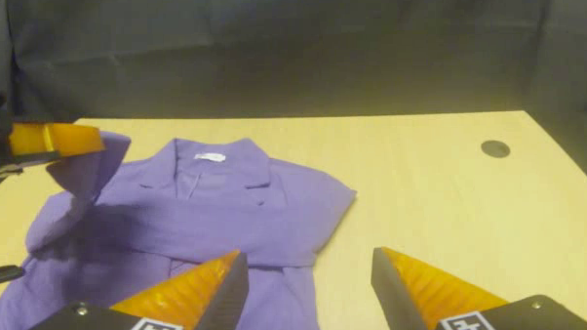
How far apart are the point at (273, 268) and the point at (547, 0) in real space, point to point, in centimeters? 68.4 cm
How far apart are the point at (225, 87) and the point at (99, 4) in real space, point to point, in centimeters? 38.9 cm
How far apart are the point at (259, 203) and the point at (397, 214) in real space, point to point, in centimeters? 18.1 cm
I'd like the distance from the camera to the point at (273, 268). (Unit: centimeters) 31.2 cm
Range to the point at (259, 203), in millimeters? 425 mm
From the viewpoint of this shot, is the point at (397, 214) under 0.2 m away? no
